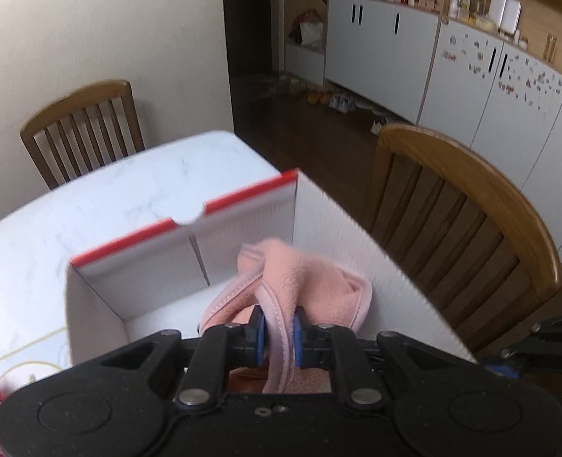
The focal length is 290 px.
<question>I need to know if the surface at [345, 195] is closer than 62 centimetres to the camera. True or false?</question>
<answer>False</answer>
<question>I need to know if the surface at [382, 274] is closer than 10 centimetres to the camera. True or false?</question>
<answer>False</answer>
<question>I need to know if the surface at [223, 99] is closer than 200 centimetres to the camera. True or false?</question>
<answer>True</answer>
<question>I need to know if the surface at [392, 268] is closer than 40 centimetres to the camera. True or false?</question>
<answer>True</answer>
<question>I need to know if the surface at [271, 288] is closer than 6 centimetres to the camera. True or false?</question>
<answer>False</answer>
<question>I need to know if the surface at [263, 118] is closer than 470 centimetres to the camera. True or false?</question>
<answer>True</answer>
